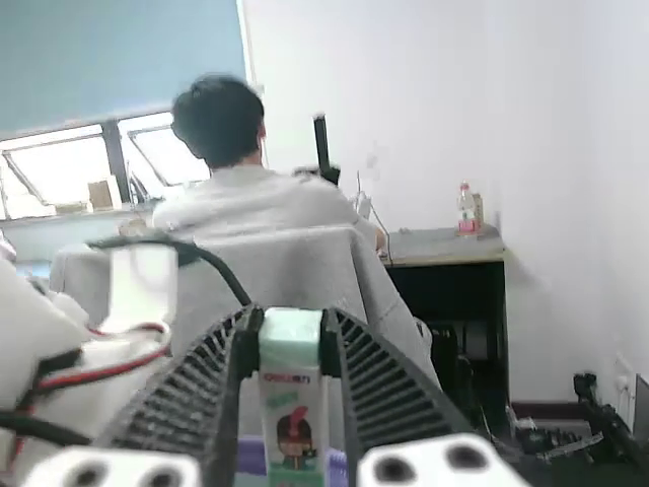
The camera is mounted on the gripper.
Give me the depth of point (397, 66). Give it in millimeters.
Maybe 1845 mm.
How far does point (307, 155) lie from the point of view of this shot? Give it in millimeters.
Its depth is about 1994 mm.
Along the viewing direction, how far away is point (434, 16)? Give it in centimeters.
Maybe 177.7 cm.
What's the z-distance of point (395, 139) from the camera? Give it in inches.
74.4 in.
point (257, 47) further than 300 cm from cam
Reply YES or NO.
NO
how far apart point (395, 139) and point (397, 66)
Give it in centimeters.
About 28.6 cm apart.
